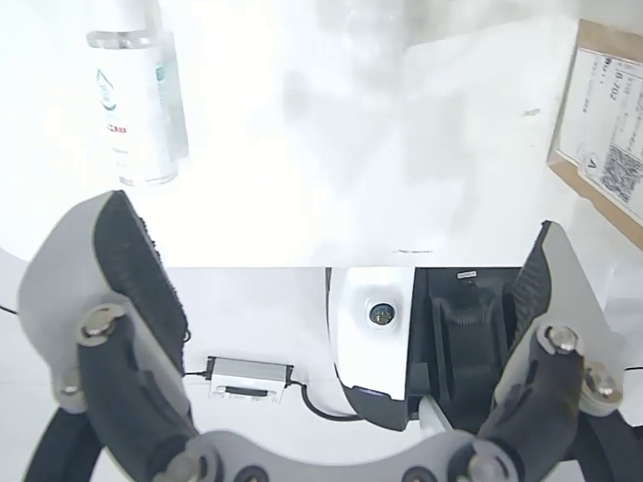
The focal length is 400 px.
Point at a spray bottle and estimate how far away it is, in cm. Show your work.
Location: (128, 69)
Opposite edges: (94, 67), (163, 53)
Size in the image = sqrt((163 - 94)^2 + (67 - 53)^2) = 70 px
Real size ≈ 3.9 cm
Depth = focal length * real size / size in the image = 400 * 3.9 / 70 = 22.3 cm
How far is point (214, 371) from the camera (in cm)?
130.9
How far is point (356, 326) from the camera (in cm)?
78.4
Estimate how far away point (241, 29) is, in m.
0.248
